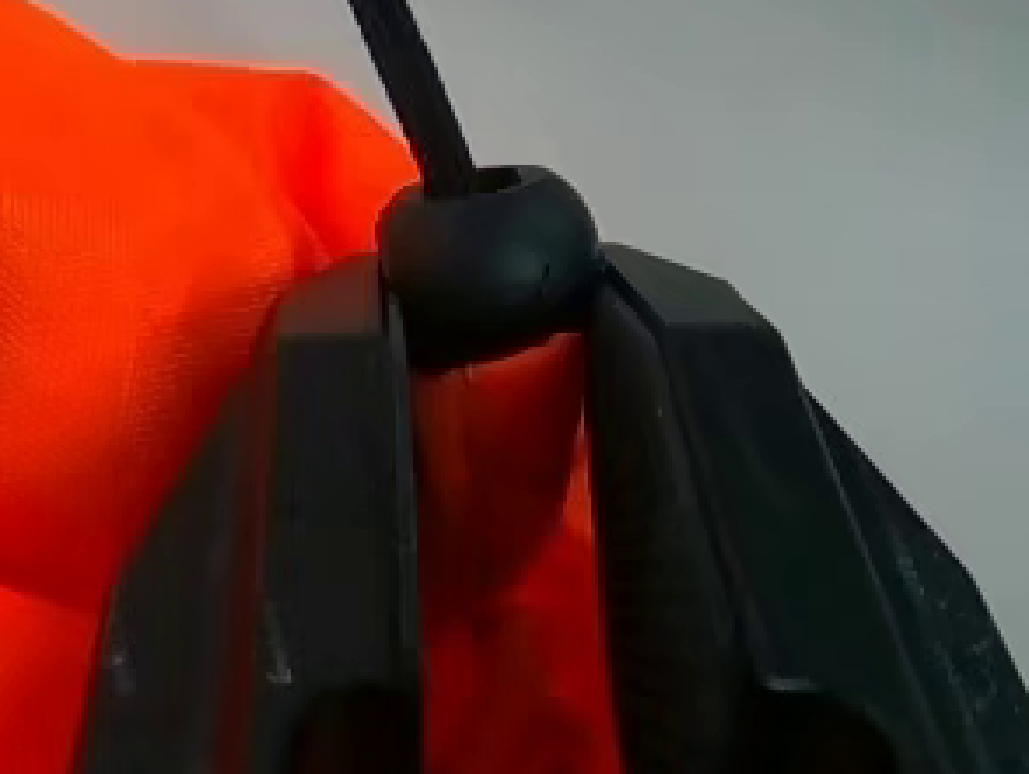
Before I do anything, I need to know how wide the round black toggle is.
Approx. 1.4 cm.

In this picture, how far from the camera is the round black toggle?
Approx. 8.8 cm.

